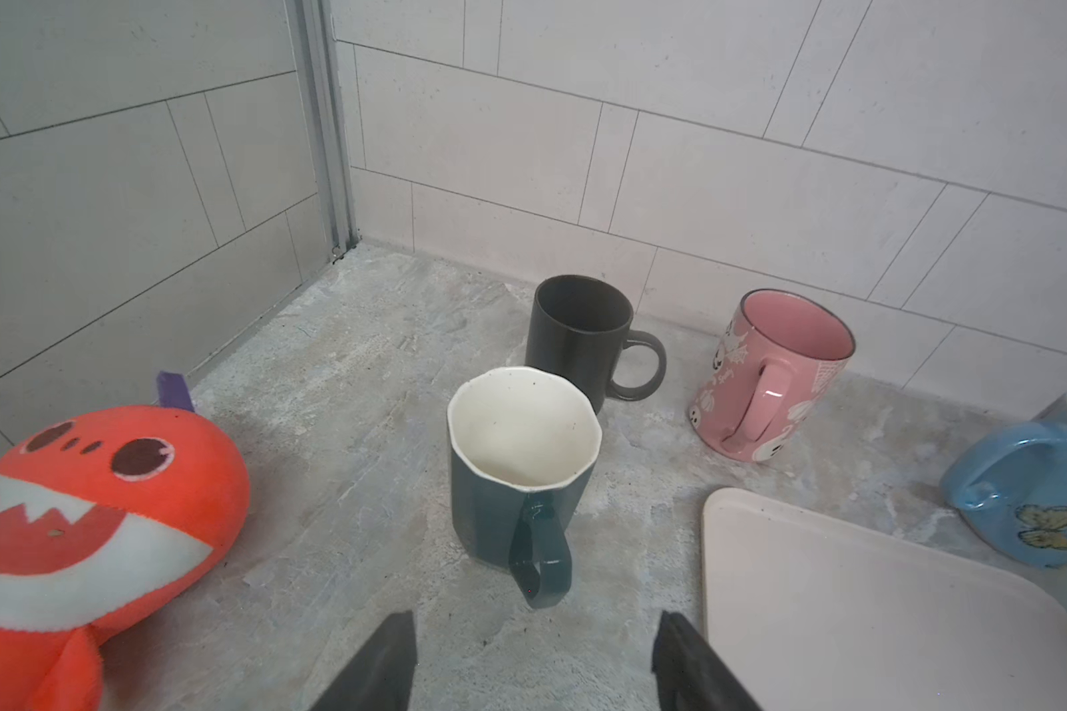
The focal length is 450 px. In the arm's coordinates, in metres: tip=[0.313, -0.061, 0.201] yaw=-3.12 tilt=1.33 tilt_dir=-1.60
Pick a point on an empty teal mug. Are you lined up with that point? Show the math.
Empty teal mug: pixel (490, 506)
Going straight down, the gripper lands: below the picture
Gap right in the picture ≈ -0.007 m
Gap up in the picture ≈ 0.095 m
Picture right, in the arm's axes = (cos(yaw), sin(yaw)) = (cos(-3.12), sin(-3.12)) = (-1.000, -0.022)
Picture up, in the arm's axes = (-sin(yaw), cos(yaw)) = (0.022, -1.000)
Move = gap right × picture right + gap up × picture up = -0.007 × (-1.000, -0.022) + 0.095 × (0.022, -1.000) = (0.009, -0.095) m
New position = tip + move = (0.313, -0.061) + (0.009, -0.095) = (0.322, -0.156) m
Length of the move = √(0.009² + (-0.095)²) = 0.095 m
Lined up (within 0.02 m)? 0.095 ≥ 0.02, so no
